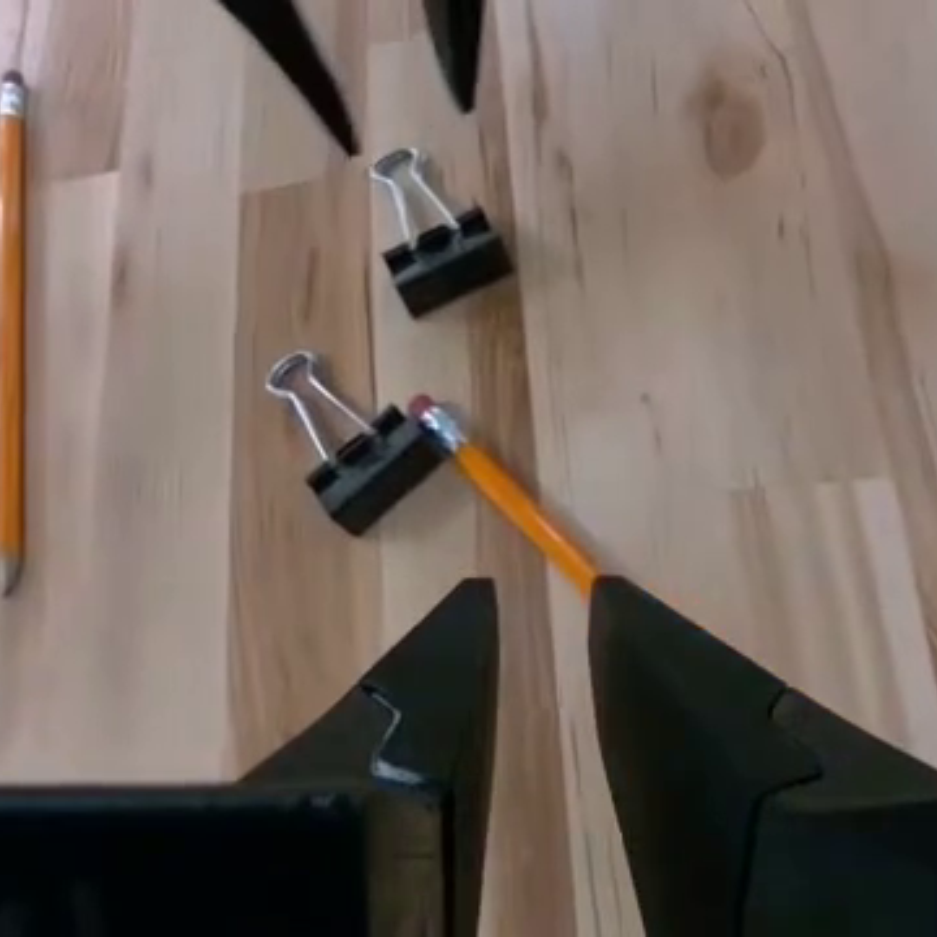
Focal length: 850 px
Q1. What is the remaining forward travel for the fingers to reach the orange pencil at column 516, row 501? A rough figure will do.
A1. approximately 11 centimetres

